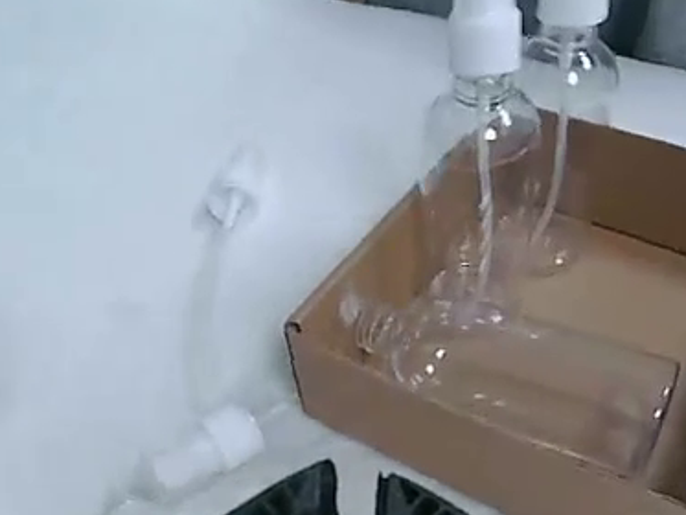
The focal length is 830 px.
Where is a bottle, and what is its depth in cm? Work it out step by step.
Position in the image: (587, 396)
Endpoints: (351, 323), (662, 422)
Apparent size = √((662 - 351)² + (422 - 323)²) = 326 px
Real size ≈ 11.9 cm
Distance = focal length × real size / apparent size = 830 × 11.9 / 326 = 30.3 cm
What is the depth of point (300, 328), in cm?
27.2
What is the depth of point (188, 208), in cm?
38.8
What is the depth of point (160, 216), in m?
0.385
